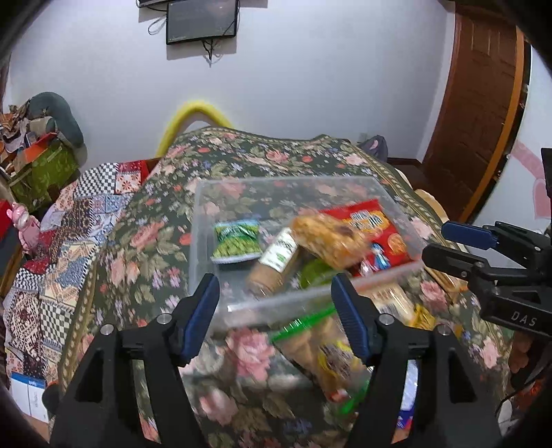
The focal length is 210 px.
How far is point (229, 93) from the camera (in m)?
1.109
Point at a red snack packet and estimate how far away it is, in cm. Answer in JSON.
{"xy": [390, 252], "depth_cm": 22.0}
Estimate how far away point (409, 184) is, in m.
0.471
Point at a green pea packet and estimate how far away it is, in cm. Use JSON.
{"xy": [236, 237], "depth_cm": 24.8}
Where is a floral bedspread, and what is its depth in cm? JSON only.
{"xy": [248, 395], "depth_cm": 14.7}
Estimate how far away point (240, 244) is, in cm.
24.0
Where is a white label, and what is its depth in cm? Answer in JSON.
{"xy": [278, 254], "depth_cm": 22.2}
